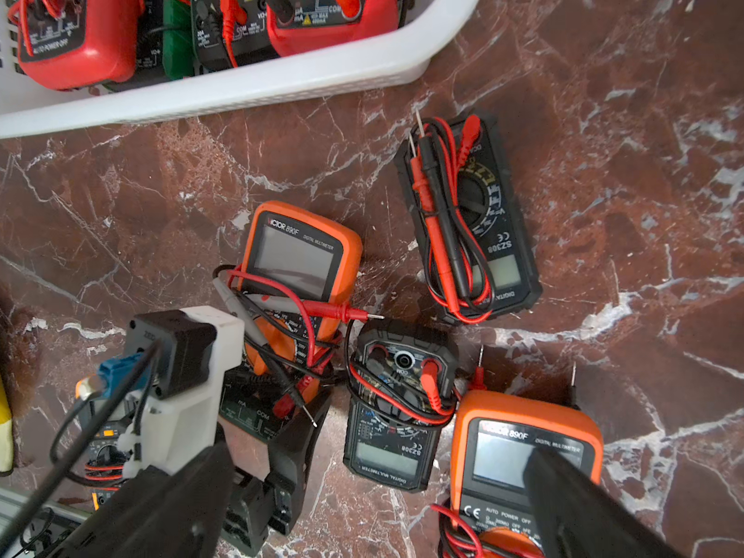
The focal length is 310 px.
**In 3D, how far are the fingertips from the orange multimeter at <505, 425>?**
12.5 centimeters

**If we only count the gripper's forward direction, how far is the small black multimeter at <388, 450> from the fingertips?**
8.7 centimeters

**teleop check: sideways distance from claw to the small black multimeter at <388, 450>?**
right: 0.7 centimeters

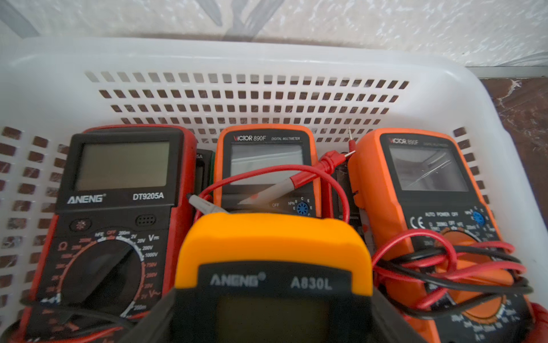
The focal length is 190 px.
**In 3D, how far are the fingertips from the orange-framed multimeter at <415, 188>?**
10.7 centimeters

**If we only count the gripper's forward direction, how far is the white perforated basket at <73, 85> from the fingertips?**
8.3 centimeters

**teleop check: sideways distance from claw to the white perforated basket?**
left: 14.0 centimeters

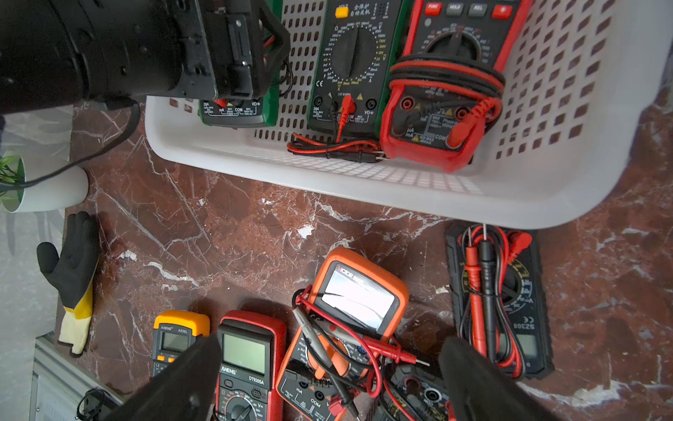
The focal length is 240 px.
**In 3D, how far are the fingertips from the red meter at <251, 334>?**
21.7 centimeters

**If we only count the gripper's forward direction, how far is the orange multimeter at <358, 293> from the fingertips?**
9.7 centimeters

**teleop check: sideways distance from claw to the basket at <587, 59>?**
right: 14.2 centimeters

